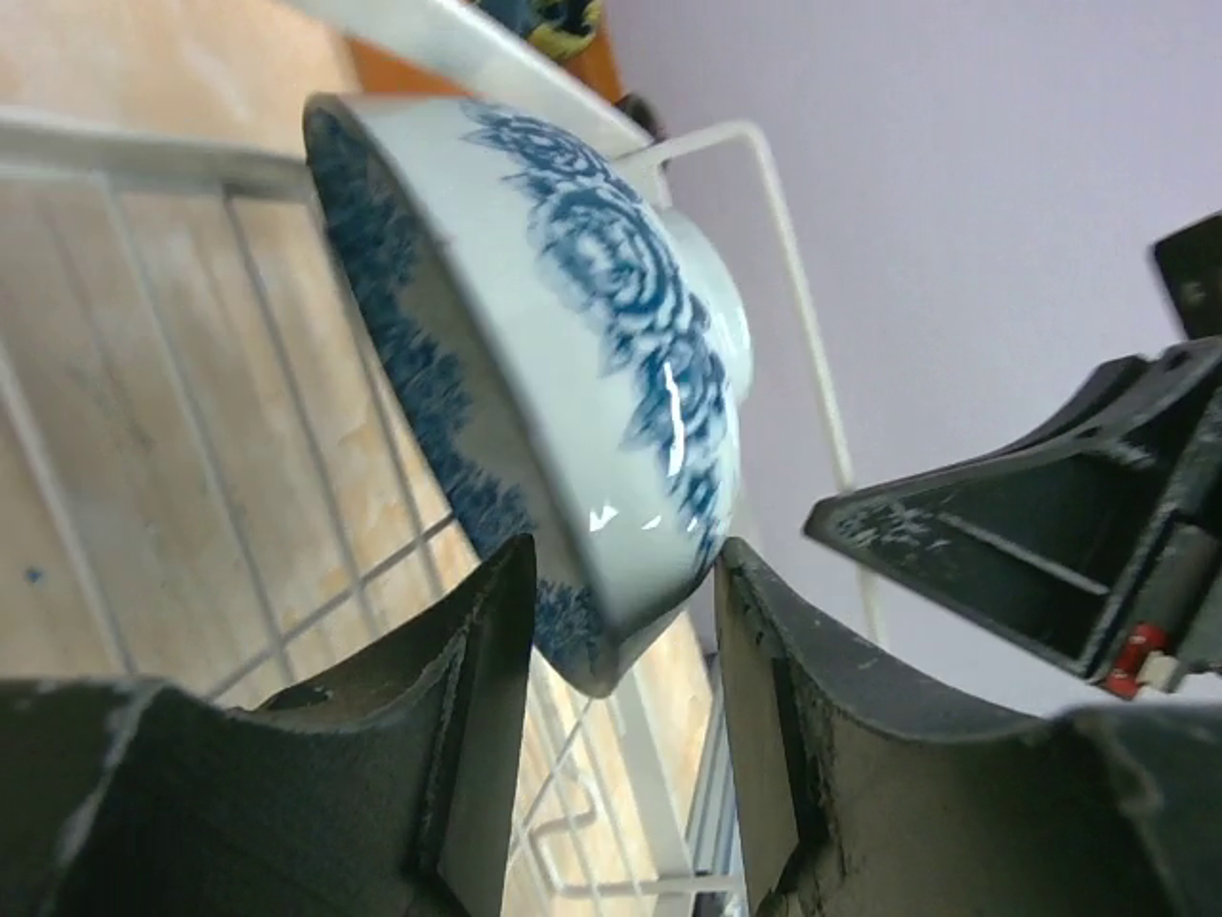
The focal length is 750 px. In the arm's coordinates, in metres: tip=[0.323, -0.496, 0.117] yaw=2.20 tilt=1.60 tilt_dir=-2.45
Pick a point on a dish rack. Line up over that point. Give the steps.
Dish rack: at (159, 237)
Where the gripper would land: (242, 655)
Offset right in the image ≈ -0.073 m
Offset up in the image ≈ 0.077 m
Image right, in the arm's axes = (cos(yaw), sin(yaw)) = (cos(2.20), sin(2.20)) = (-0.589, 0.808)
Image up, in the arm's axes = (-sin(yaw), cos(yaw)) = (-0.808, -0.589)
Move = offset right × image right + offset up × image up = -0.073 × (-0.589, 0.808) + 0.077 × (-0.808, -0.589) = (-0.019, -0.104) m
Goal = tip + move = (0.323, -0.496) + (-0.019, -0.104) = (0.304, -0.600) m
Distance to move = √((-0.019)² + (-0.104)²) = 0.106 m
Lined up before moving (within 0.02 m)? 0.106 ≥ 0.02, so no
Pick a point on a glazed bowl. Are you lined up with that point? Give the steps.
Glazed bowl: at (558, 325)
Where the gripper would land: (242, 655)
Offset right in the image ≈ -0.053 m (measured parallel to the ground, though from here the point appears right of the landing spot)
Offset up in the image ≈ 0.004 m
Image right, in the arm's axes = (cos(yaw), sin(yaw)) = (cos(2.20), sin(2.20)) = (-0.589, 0.808)
Image up, in the arm's axes = (-sin(yaw), cos(yaw)) = (-0.808, -0.589)
Move = offset right × image right + offset up × image up = -0.053 × (-0.589, 0.808) + 0.004 × (-0.808, -0.589) = (0.028, -0.045) m
Goal = tip + move = (0.323, -0.496) + (0.028, -0.045) = (0.351, -0.541) m
Distance to move = √(0.028² + (-0.045)²) = 0.053 m
Lined up (within 0.02 m)? 0.053 ≥ 0.02, so no
